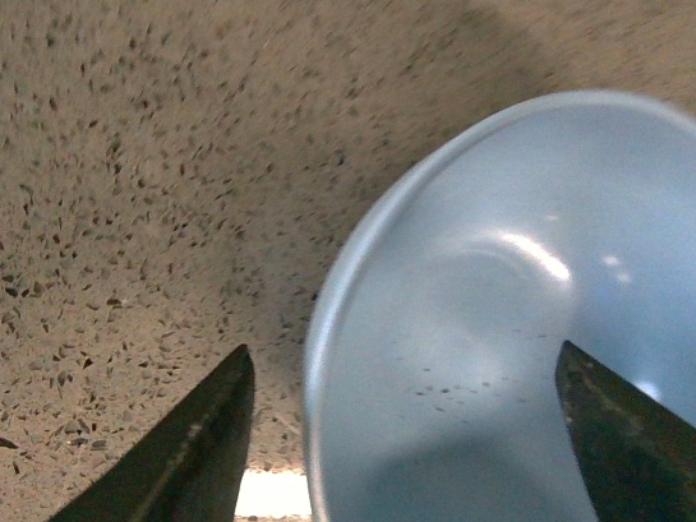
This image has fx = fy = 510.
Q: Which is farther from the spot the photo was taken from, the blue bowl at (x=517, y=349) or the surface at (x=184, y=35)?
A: The blue bowl at (x=517, y=349) is the more distant one.
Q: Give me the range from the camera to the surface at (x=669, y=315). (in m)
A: The surface at (x=669, y=315) sits about 0.147 m away.
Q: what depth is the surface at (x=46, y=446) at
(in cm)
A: Roughly 12.9 cm from the viewpoint.
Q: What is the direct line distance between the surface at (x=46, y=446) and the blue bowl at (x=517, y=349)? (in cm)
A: Around 13.7 cm.
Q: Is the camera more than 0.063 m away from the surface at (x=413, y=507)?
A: Yes
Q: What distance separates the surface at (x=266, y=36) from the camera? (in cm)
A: The surface at (x=266, y=36) sits about 13.9 cm away.
